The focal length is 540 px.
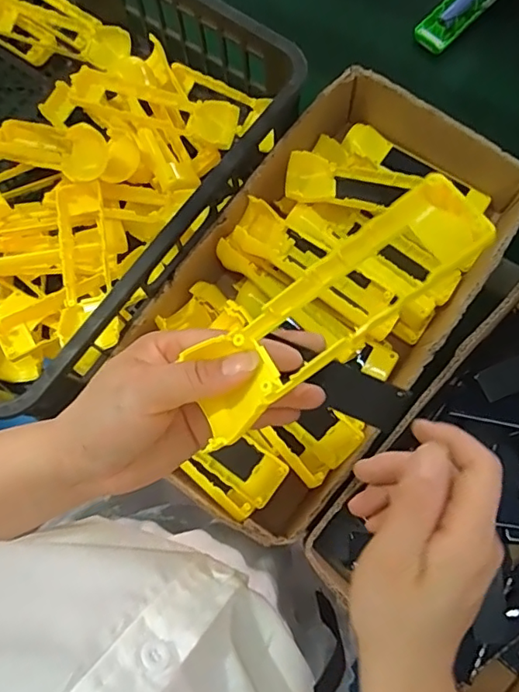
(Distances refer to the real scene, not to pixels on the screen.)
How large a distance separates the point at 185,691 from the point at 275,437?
9.75 inches

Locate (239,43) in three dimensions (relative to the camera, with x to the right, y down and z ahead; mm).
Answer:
(-20, -294, 512)

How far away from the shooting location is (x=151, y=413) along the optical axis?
259 millimetres

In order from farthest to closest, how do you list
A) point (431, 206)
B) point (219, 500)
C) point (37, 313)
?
point (37, 313) → point (219, 500) → point (431, 206)

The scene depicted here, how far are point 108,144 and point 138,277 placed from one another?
0.606 ft

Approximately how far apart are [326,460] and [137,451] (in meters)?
0.244

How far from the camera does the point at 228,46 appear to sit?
52.5 cm

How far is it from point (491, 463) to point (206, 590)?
151 millimetres

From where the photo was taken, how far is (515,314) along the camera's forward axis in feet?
1.753

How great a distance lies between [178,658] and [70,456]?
10.4 centimetres

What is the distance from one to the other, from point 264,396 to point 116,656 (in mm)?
119

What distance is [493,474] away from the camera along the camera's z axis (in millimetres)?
254

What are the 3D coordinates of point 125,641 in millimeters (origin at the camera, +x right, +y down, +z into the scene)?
(-54, 119, 225)

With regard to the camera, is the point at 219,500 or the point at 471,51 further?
the point at 471,51

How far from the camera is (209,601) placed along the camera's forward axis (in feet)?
0.868

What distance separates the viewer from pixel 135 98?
560 millimetres

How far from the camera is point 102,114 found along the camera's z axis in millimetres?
548

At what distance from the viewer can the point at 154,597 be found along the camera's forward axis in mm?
249

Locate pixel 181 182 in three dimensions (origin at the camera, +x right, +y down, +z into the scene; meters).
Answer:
(-0.077, -0.163, 0.532)

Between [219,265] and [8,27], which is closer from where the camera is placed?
[219,265]

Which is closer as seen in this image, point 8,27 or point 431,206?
point 431,206

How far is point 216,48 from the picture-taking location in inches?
21.53

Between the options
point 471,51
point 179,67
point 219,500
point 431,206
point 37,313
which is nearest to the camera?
point 431,206
